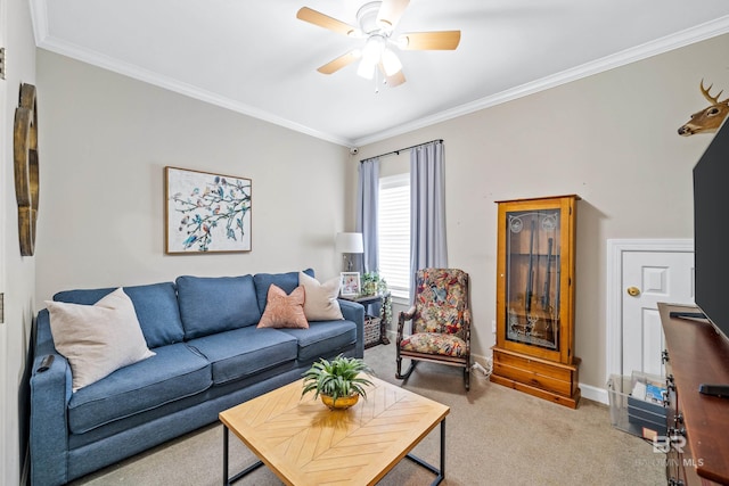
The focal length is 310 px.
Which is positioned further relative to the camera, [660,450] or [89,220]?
[89,220]

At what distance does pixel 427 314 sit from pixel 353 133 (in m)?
2.50

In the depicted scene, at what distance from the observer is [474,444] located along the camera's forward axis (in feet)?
6.56

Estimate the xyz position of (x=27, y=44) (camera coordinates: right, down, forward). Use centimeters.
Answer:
(-197, -116, 182)

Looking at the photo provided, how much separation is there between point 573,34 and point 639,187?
3.99 feet

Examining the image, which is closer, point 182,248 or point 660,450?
point 660,450

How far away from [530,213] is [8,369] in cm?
334

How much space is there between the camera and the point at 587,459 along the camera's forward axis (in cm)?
185

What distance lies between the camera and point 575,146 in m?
2.62

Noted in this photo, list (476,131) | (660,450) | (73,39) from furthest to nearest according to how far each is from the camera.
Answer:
1. (476,131)
2. (73,39)
3. (660,450)

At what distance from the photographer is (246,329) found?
2.78m

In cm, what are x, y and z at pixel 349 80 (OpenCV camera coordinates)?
(-14, -145, 276)

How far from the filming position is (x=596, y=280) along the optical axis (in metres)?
2.54

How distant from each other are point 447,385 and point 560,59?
113 inches

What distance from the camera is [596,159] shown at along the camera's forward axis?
2527 mm

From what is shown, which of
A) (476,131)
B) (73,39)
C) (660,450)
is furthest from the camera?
(476,131)

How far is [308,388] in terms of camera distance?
1666 millimetres

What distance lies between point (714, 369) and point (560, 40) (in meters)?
2.21

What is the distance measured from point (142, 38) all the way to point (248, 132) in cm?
122

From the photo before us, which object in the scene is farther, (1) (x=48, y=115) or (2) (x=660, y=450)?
(1) (x=48, y=115)

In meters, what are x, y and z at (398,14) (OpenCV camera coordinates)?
(0.18, -1.20, 1.63)

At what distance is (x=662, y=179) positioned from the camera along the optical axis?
226cm

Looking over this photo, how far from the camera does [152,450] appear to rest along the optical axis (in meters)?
1.92
